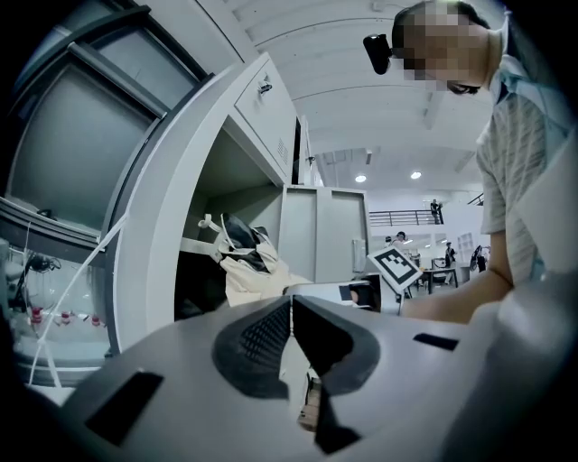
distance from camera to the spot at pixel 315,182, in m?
That's 0.793 metres.
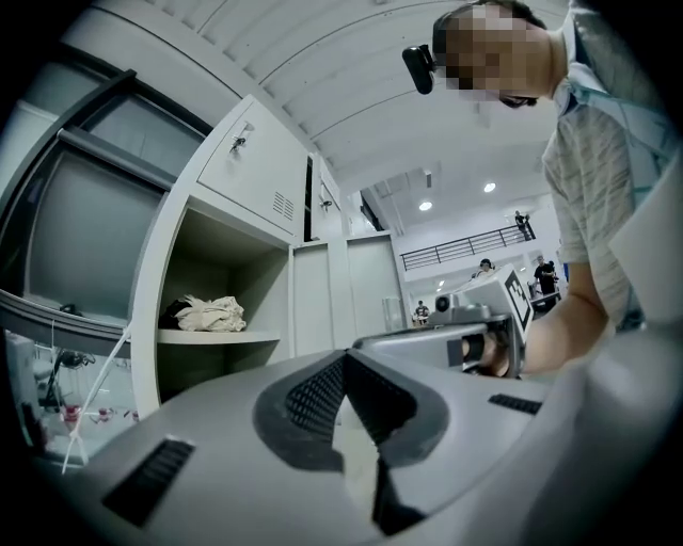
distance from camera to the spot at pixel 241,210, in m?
That's 0.275 metres.
